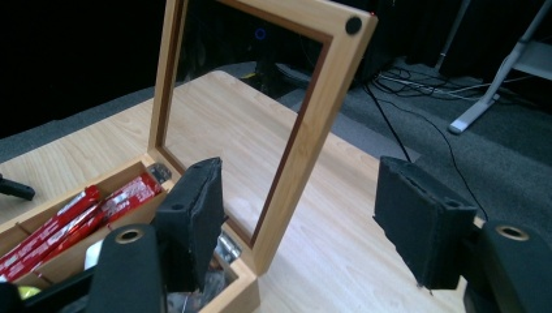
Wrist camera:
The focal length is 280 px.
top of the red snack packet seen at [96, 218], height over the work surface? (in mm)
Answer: 77
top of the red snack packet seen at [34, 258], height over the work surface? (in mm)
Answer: 77
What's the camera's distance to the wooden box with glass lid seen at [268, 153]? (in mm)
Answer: 246
